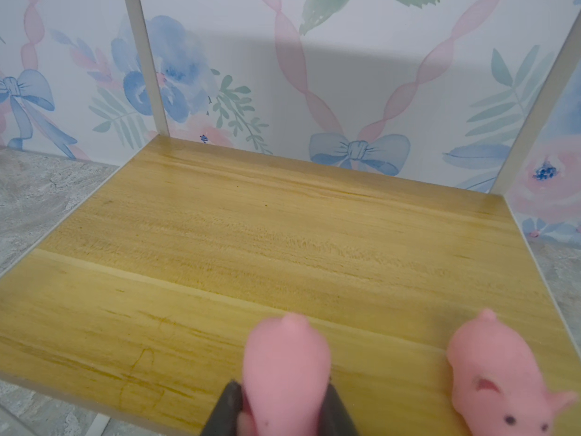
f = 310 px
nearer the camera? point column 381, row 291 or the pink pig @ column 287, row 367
pink pig @ column 287, row 367
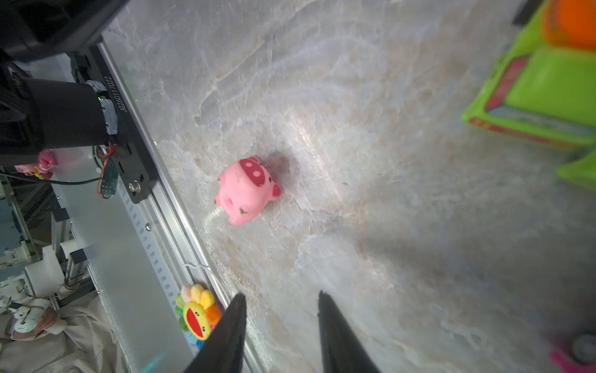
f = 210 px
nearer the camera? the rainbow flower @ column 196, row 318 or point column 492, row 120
point column 492, row 120
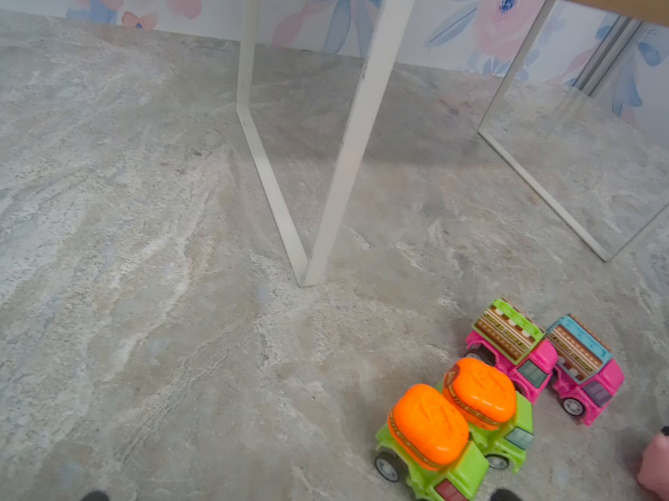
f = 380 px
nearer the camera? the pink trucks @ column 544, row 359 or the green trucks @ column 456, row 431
green trucks
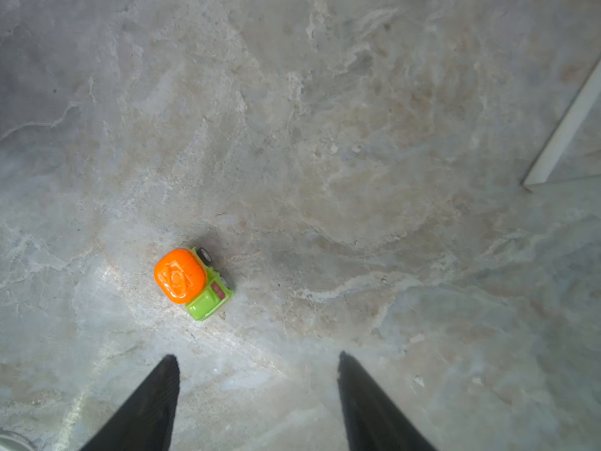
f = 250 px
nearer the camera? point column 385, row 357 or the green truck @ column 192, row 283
green truck @ column 192, row 283
